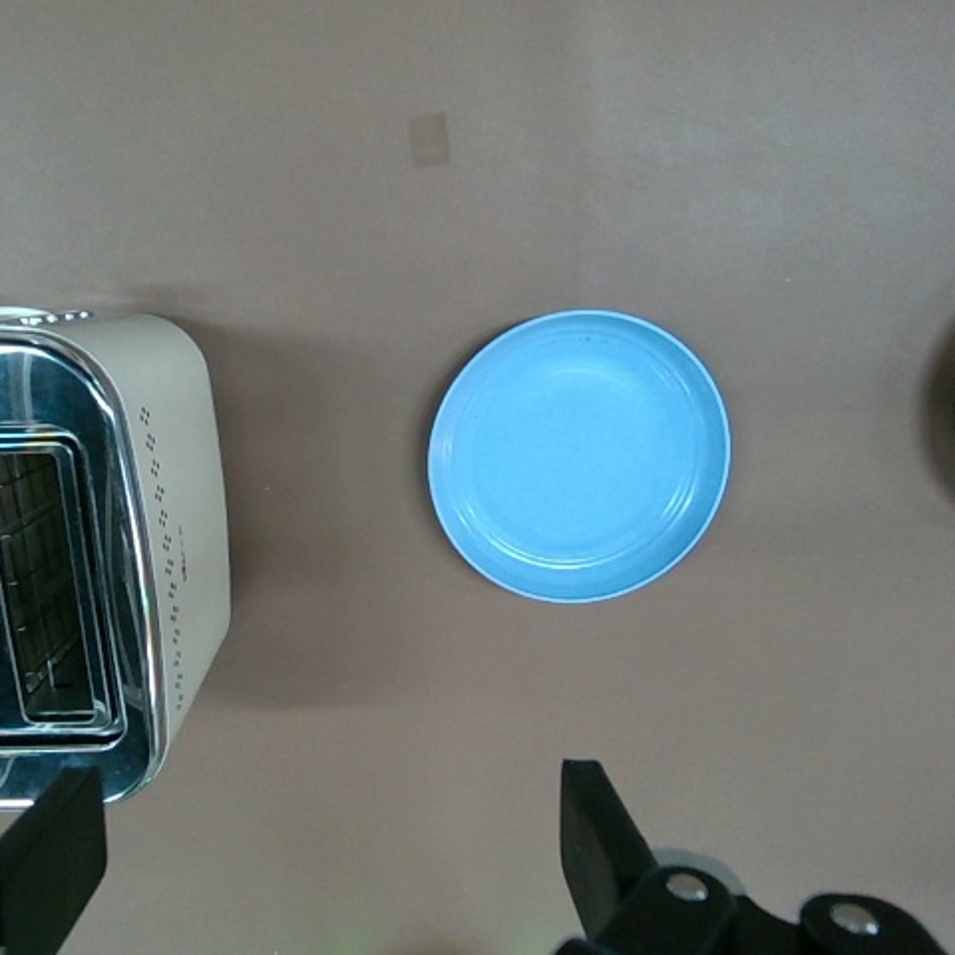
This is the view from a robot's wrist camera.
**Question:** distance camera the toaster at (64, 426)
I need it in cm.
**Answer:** 34.4 cm from the camera.

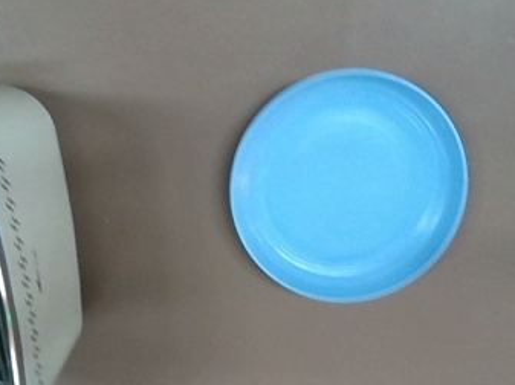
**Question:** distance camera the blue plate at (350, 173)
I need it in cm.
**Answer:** 51.1 cm from the camera.

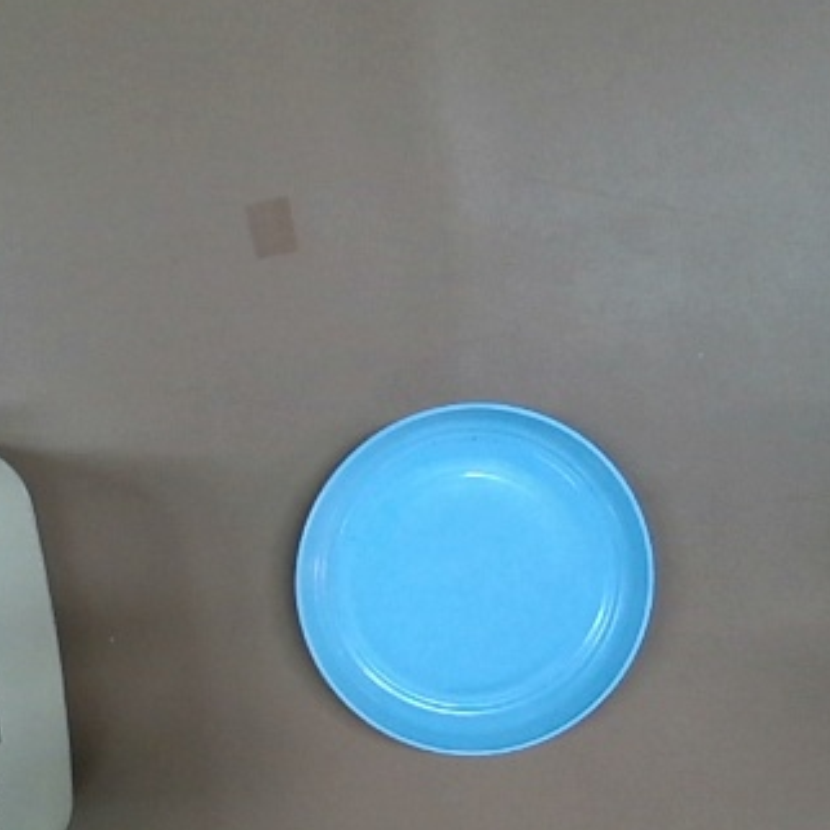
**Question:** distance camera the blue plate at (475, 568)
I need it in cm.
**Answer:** 57.1 cm from the camera.

